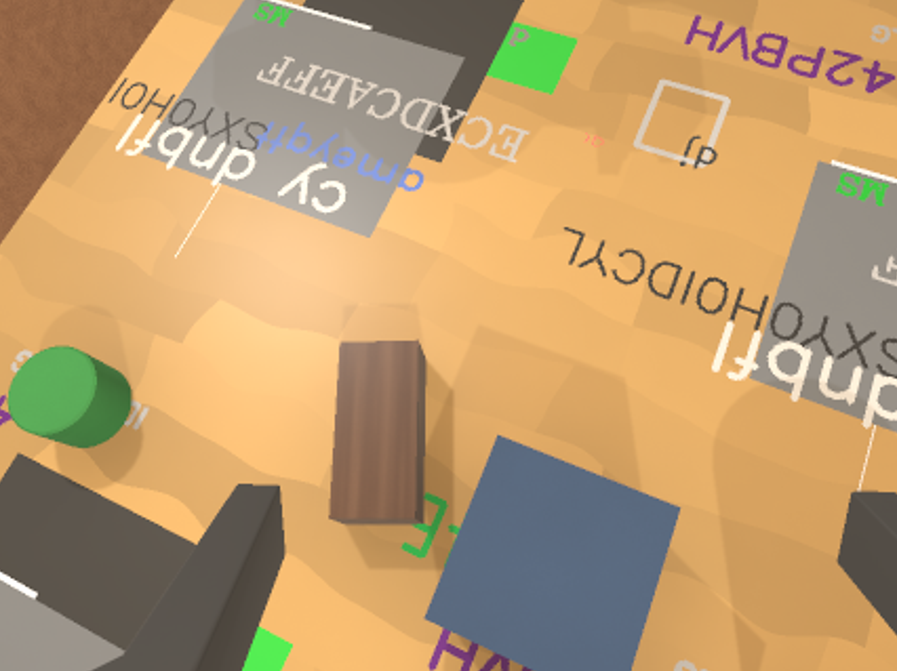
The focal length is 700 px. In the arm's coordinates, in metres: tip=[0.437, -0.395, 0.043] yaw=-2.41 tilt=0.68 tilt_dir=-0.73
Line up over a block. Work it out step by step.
Block: at (554, 568)
Going straight down, the gripper lands at: (539, 551)
Error right in the picture ≈ 0.004 m
Error up in the picture ≈ -0.005 m
Picture right, in the arm's axes = (cos(yaw), sin(yaw)) = (cos(-2.41), sin(-2.41)) = (-0.744, -0.668)
Picture up, in the arm's axes = (-sin(yaw), cos(yaw)) = (0.668, -0.744)
Move = error right * picture right + error up * picture up = 0.004 * (-0.744, -0.668) + (-0.005) * (0.668, -0.744) = (-0.006, 0.001) m
New position = tip + move = (0.437, -0.395) + (-0.006, 0.001) = (0.431, -0.394) m
Length of the move = sqrt((-0.006)^2 + 0.001^2) = 0.006 m
Lined up already (within 0.02 m)? 0.006 < 0.02, so yes
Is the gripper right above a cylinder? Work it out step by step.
Cylinder: at (70, 398)
Going straight down, the gripper lands at: (539, 551)
Error right in the picture ≈ -0.167 m
Error up in the picture ≈ 0.052 m
Picture right, in the arm's axes = (cos(yaw), sin(yaw)) = (cos(-2.41), sin(-2.41)) = (-0.744, -0.668)
Picture up, in the arm's axes = (-sin(yaw), cos(yaw)) = (0.668, -0.744)
Move = error right * picture right + error up * picture up = -0.167 * (-0.744, -0.668) + 0.052 * (0.668, -0.744) = (0.159, 0.073) m
New position = tip + move = (0.437, -0.395) + (0.159, 0.073) = (0.596, -0.322) m
Length of the move = sqrt(0.159^2 + 0.073^2) = 0.175 m
Lined up (within 0.02 m)? 0.175 >= 0.02, so no
